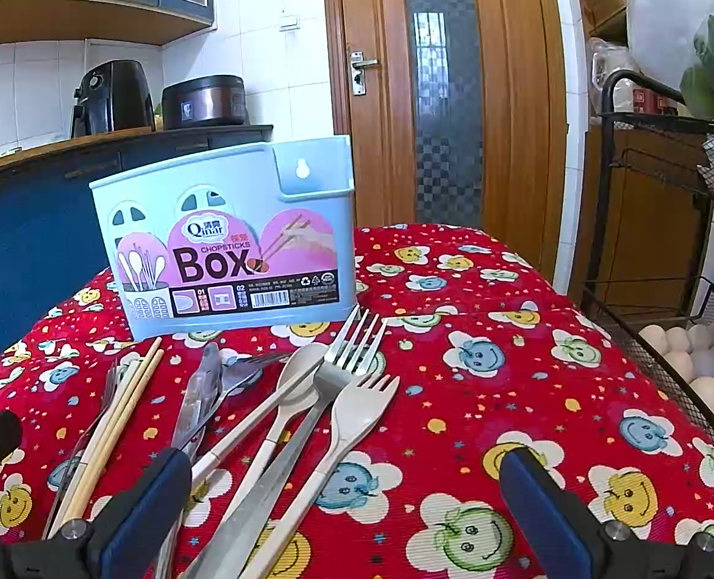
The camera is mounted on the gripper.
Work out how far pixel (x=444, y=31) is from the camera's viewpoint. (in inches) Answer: 43.7in.
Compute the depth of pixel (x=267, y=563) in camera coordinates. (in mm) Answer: 102mm.
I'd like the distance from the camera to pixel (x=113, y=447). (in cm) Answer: 15.1cm.
